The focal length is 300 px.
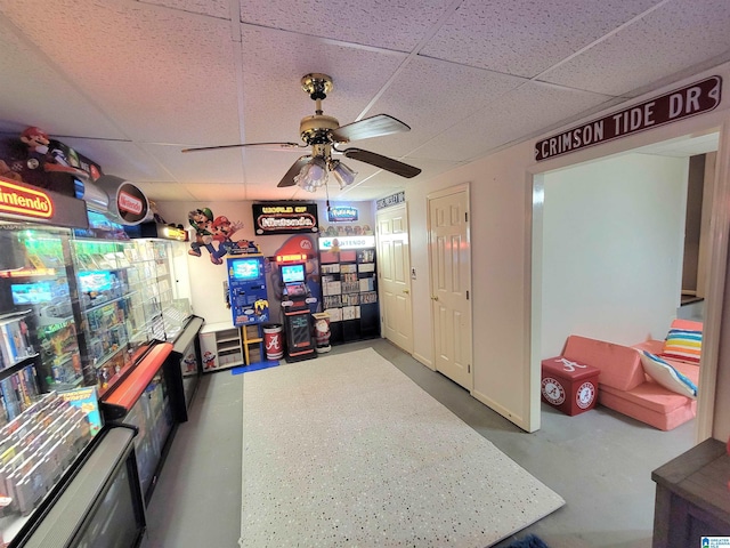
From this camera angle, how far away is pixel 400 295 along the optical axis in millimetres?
4641

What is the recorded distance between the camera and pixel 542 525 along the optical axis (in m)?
1.76

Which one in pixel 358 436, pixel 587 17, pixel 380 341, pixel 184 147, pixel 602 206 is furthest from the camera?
pixel 380 341

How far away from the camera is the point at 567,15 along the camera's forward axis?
3.30ft

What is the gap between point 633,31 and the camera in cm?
110

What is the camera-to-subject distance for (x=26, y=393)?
4.67ft

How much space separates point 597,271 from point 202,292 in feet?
16.7

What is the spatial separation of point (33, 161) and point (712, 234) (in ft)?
11.8

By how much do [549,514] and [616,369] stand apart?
5.63 feet

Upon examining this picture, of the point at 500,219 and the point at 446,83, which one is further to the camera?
the point at 500,219

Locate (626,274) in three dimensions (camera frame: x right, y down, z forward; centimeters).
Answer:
(301, 1, 348)

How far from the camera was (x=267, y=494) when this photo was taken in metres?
2.07

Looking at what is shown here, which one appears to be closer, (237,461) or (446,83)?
(446,83)

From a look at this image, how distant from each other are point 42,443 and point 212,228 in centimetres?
340

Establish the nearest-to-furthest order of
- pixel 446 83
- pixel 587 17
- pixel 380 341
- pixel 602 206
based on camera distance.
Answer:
pixel 587 17 < pixel 446 83 < pixel 602 206 < pixel 380 341

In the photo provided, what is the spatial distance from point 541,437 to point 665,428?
3.40 feet

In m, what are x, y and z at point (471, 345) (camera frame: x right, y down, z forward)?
(1.12, 0.75, 3.18)

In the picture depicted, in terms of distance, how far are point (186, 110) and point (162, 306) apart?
2.71 m

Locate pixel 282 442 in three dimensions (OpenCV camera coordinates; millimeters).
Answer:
(-710, 1445, 2602)

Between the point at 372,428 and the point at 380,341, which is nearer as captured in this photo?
the point at 372,428

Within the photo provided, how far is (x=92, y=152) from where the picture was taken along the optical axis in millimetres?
2117

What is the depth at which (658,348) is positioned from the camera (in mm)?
3555

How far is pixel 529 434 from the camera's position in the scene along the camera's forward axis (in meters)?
2.57
